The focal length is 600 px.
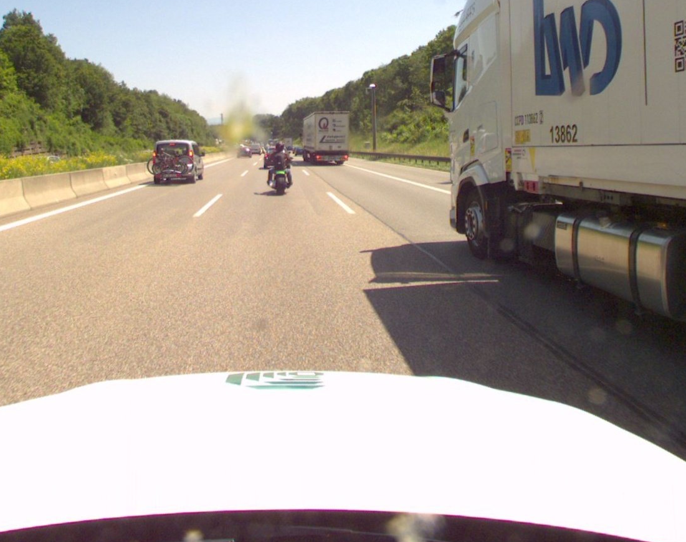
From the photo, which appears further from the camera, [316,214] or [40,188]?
[40,188]

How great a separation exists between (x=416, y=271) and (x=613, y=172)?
3.05 metres

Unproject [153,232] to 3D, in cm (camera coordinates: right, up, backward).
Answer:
(-350, 68, -1079)

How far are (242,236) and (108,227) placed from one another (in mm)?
3167

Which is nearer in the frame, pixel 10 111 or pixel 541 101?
pixel 541 101

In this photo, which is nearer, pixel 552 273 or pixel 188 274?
pixel 552 273

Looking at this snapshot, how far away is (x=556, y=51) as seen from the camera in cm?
549

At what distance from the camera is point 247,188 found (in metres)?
21.6

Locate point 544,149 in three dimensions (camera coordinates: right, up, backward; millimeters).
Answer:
(1875, 1163, -5941)

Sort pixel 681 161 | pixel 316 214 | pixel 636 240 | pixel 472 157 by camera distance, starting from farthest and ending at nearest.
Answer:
pixel 316 214, pixel 472 157, pixel 636 240, pixel 681 161

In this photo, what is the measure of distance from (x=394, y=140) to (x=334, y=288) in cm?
7011

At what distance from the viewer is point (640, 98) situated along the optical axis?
435 centimetres

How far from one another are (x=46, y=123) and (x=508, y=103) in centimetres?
7957

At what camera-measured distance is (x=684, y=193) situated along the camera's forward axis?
4187mm

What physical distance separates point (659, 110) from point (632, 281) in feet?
4.18

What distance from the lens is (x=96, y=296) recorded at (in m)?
6.08

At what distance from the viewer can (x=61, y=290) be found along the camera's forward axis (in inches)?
252

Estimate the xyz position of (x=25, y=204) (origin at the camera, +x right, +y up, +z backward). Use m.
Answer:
(-7.85, 1.53, -14.01)

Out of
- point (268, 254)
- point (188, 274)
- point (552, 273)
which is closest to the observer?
point (552, 273)

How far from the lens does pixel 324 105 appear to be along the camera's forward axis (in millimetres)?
42861

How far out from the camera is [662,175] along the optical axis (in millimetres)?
4249

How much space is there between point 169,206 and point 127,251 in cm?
686

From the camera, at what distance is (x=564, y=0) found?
521cm
